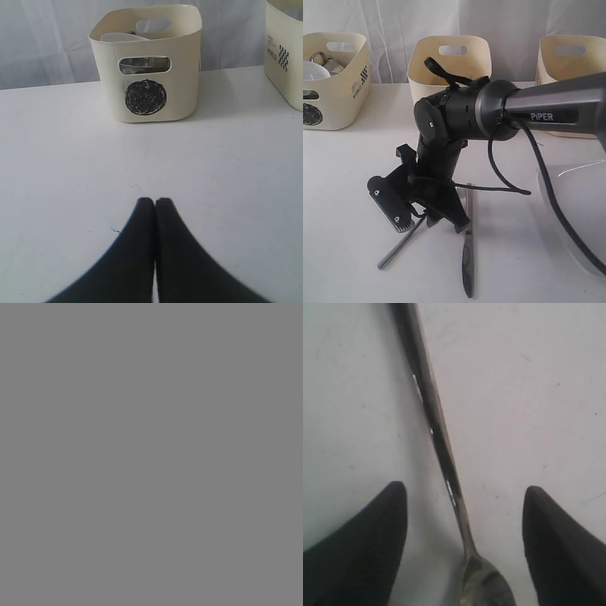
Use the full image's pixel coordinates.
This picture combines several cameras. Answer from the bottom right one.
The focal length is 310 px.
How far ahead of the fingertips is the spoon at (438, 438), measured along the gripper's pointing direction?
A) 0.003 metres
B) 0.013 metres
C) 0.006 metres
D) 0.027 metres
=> D
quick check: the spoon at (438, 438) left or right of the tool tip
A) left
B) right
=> A
